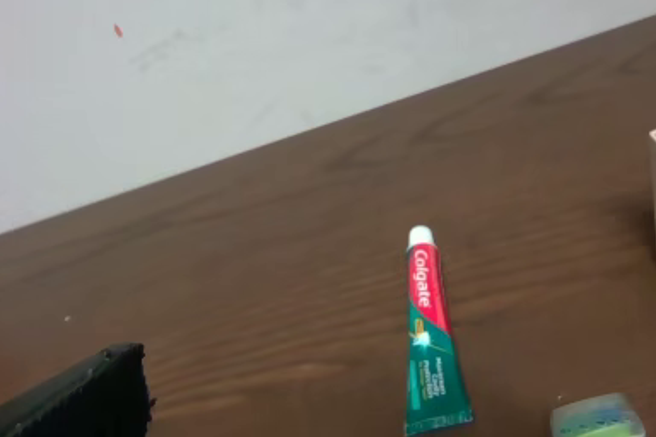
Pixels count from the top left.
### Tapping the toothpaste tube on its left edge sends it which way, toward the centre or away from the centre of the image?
away from the centre

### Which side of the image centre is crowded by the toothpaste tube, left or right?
right

